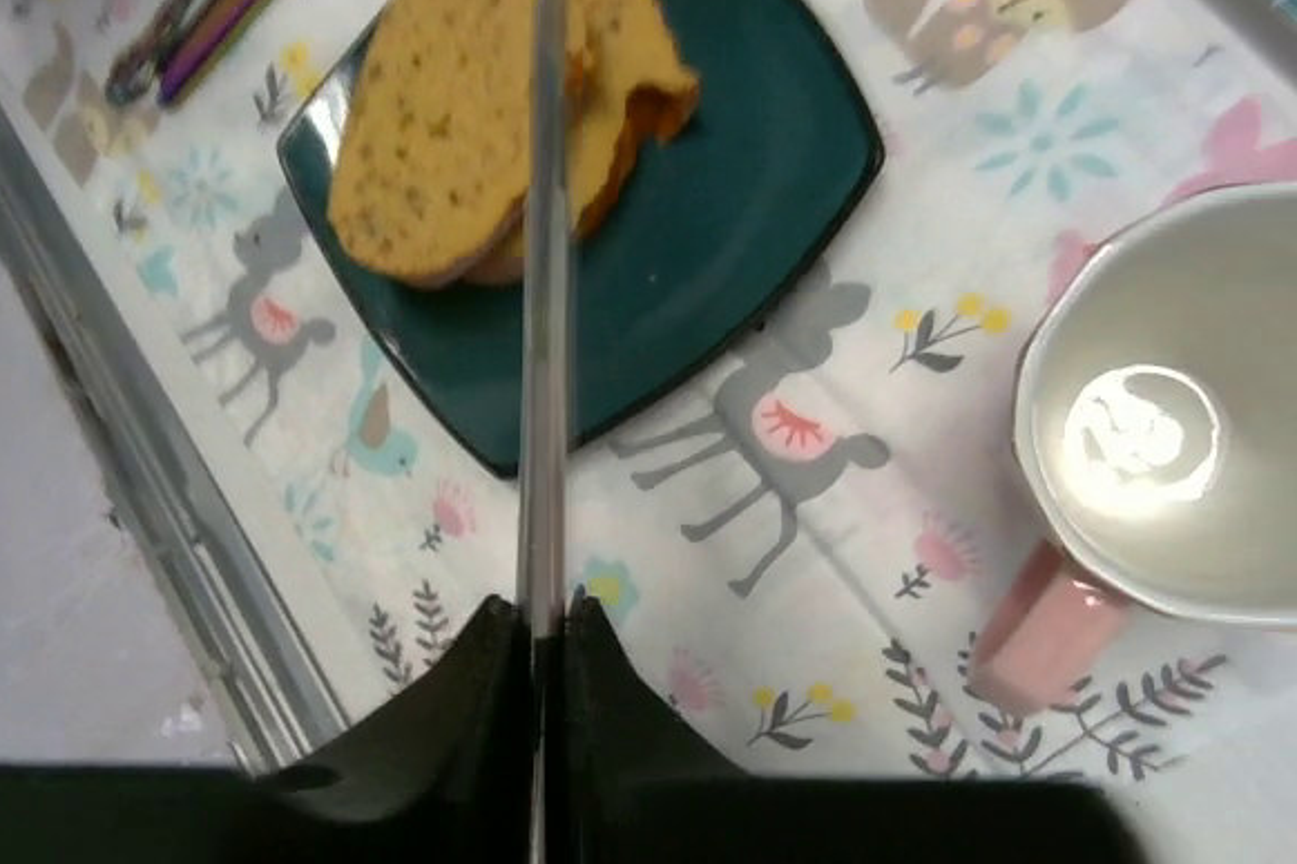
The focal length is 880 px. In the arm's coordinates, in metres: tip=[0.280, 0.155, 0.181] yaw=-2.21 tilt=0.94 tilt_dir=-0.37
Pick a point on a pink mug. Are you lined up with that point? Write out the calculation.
Pink mug: pixel (1155, 400)
Spot straight below the gripper: (732, 571)
Error right in the picture ≈ 0.126 m
Error up in the picture ≈ 0.052 m
Picture right, in the arm's axes = (cos(yaw), sin(yaw)) = (cos(-2.21), sin(-2.21)) = (-0.597, -0.803)
Picture up, in the arm's axes = (-sin(yaw), cos(yaw)) = (0.803, -0.597)
Move = error right · picture right + error up · picture up = 0.126 · (-0.597, -0.803) + 0.052 · (0.803, -0.597) = (-0.033, -0.132) m
New position = tip + move = (0.280, 0.155) + (-0.033, -0.132) = (0.247, 0.023) m
Distance to move = √((-0.033)² + (-0.132)²) = 0.136 m
Lined up (within 0.02 m)? 0.136 ≥ 0.02, so no
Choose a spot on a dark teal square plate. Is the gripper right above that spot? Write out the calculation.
Dark teal square plate: pixel (728, 210)
Spot straight below the gripper: (732, 571)
Error right in the picture ≈ 0.003 m
Error up in the picture ≈ 0.118 m
Picture right, in the arm's axes = (cos(yaw), sin(yaw)) = (cos(-2.21), sin(-2.21)) = (-0.597, -0.803)
Picture up, in the arm's axes = (-sin(yaw), cos(yaw)) = (0.803, -0.597)
Move = error right · picture right + error up · picture up = 0.003 · (-0.597, -0.803) + 0.118 · (0.803, -0.597) = (0.093, -0.073) m
New position = tip + move = (0.280, 0.155) + (0.093, -0.073) = (0.373, 0.082) m
Distance to move = √(0.093² + (-0.073)²) = 0.118 m
Lined up (within 0.02 m)? 0.118 ≥ 0.02, so no
